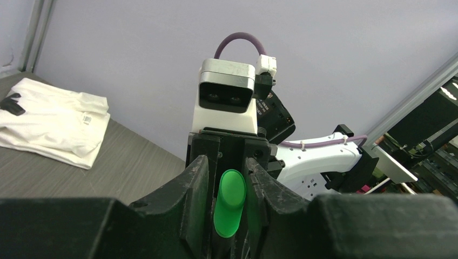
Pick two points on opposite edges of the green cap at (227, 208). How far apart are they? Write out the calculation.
Actual size ≈ 4.1 cm
Edge pixels: (222, 236), (236, 170)
Size in the image = √((236 - 222)² + (236 - 170)²) = 67 px
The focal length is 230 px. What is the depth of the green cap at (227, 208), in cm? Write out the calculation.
Depth = focal length · actual size / size in the image = 230 · 4.1 / 67 = 14.1 cm
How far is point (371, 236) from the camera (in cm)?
3.1
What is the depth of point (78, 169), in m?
0.554
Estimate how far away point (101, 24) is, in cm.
65.6
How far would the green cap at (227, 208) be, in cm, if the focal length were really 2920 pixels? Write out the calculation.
Depth = focal length · actual size / size in the image = 2920 · 4.1 / 67 = 178.7 cm
